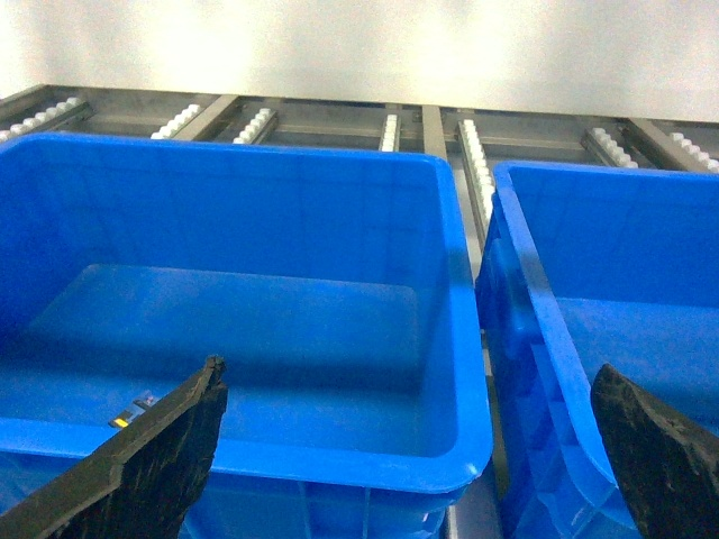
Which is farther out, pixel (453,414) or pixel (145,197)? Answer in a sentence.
Pixel (145,197) lies farther out.
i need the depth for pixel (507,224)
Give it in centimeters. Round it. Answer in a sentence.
I'd estimate 35cm.
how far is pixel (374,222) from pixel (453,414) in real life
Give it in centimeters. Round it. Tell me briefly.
28cm
